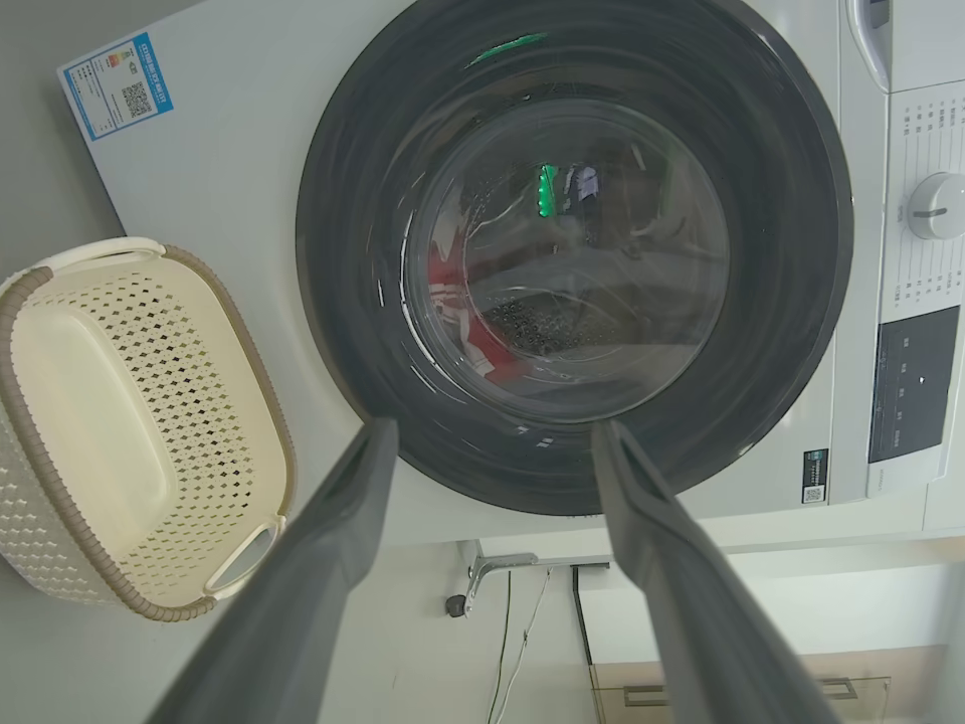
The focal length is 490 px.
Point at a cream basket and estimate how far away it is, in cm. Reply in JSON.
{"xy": [97, 413], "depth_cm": 48.2}
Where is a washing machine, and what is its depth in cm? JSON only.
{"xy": [557, 214], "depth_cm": 49.7}
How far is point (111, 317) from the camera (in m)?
0.447
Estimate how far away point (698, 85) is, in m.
0.383
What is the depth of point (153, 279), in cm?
41.5
